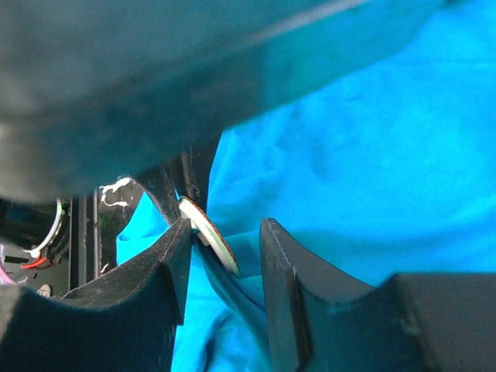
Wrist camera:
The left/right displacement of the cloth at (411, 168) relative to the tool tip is 110 millimeters right.
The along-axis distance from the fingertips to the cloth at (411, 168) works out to 48 millimeters.
